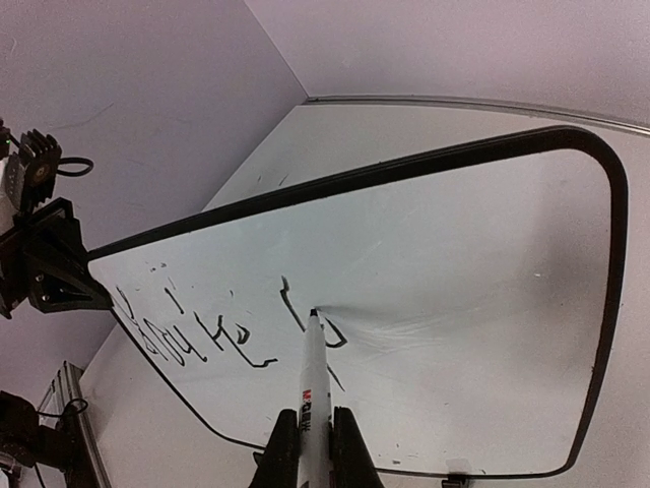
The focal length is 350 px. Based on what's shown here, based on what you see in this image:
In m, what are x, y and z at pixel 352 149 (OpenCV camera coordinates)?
(0.053, -0.139, 0.501)

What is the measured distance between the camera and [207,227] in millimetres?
143

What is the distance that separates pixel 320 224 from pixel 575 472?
0.802 ft

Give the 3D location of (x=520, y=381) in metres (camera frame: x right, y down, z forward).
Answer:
(0.087, 0.058, 0.125)

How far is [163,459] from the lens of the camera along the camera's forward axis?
1.103 ft

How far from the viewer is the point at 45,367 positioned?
50.8 cm

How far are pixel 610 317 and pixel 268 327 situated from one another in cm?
14.8

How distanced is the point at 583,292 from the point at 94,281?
0.926 feet

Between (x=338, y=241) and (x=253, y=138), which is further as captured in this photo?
(x=253, y=138)

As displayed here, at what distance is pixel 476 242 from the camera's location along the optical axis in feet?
0.332

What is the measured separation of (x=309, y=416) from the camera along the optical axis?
0.093m

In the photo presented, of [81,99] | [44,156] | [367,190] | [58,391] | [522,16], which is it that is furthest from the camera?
[58,391]

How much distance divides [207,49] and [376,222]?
0.607 meters

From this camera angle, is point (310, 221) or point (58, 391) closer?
point (310, 221)

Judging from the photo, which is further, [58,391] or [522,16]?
[58,391]

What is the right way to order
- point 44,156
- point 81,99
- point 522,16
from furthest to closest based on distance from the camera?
point 81,99 > point 522,16 > point 44,156

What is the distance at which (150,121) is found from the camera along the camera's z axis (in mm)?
534

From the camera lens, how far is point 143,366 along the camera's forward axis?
0.451 meters

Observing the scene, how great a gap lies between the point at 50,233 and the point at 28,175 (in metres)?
0.064

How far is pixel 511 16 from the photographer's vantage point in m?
0.306

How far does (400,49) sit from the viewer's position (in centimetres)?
46.7

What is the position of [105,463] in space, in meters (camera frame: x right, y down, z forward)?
(-0.306, 0.315, 0.374)

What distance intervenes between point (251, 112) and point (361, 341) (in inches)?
24.19
